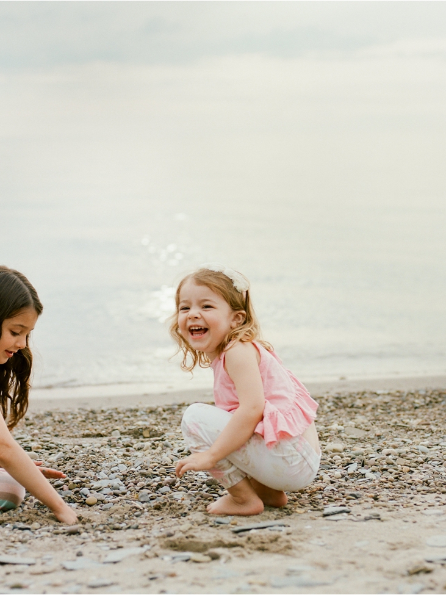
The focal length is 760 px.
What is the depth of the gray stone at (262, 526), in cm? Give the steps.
Edge pixels: (231, 530), (284, 523)
Physical span ≈ 24.7 cm
Span in pixels = √((284 − 231)² + (530 − 523)²) = 53 px
Distance from the camera = focal length × physical span ÷ span in pixels = 760 × 24.7 ÷ 53 = 354.2 cm
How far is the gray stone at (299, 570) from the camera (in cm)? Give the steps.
Edge pixels: (286, 569), (314, 569)
Physical span ≈ 10.8 cm
Span in pixels = 314 − 286 = 28 px
Distance from the camera = focal length × physical span ÷ span in pixels = 760 × 10.8 ÷ 28 = 293.1 cm
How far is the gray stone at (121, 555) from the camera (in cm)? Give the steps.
Edge pixels: (103, 562), (144, 547)
Physical span ≈ 18.6 cm
Span in pixels = √((144 − 103)² + (562 − 547)²) = 44 px
Distance from the camera = focal length × physical span ÷ span in pixels = 760 × 18.6 ÷ 44 = 321.3 cm
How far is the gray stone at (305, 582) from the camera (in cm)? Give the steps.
Edge pixels: (270, 583), (331, 581)
Physical span ≈ 22.7 cm
Span in pixels = √((331 − 270)² + (583 − 581)²) = 61 px
Distance from the camera = focal length × physical span ÷ span in pixels = 760 × 22.7 ÷ 61 = 282.8 cm
